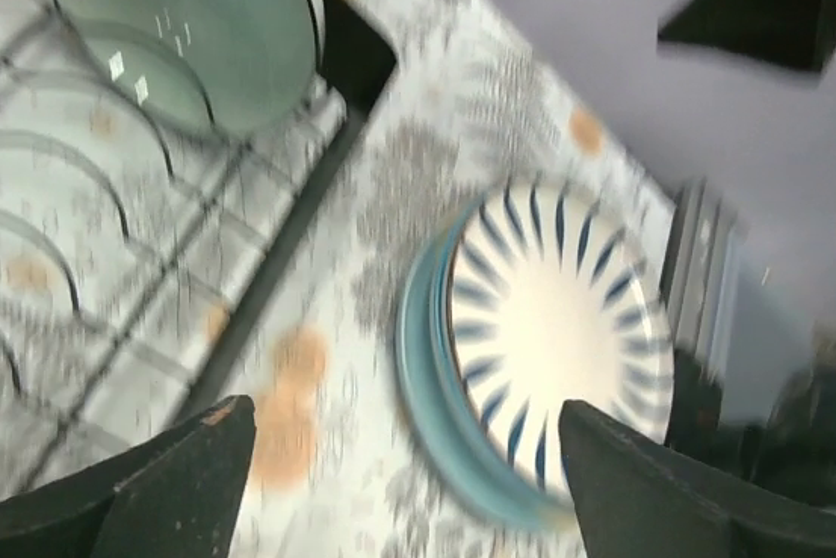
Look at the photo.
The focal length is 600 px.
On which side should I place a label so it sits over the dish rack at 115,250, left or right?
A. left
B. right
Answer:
A.
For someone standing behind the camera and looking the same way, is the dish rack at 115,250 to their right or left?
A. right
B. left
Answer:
B.
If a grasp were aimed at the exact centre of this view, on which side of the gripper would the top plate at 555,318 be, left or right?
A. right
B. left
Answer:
A.
